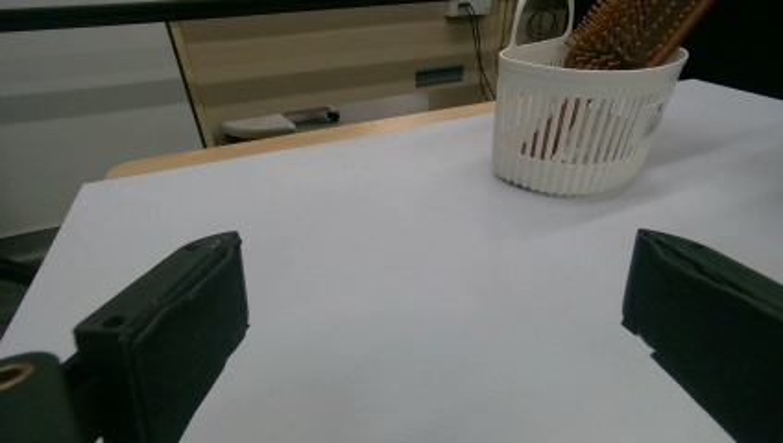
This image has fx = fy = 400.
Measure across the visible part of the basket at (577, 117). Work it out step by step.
Real span ≈ 13.0 cm
Edges: (499, 74), (652, 137)
Apparent span = √((652 - 499)² + (137 - 74)²) = 165 px
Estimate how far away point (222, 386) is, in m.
0.19
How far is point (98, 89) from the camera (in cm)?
114.3
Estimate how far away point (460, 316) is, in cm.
22.3
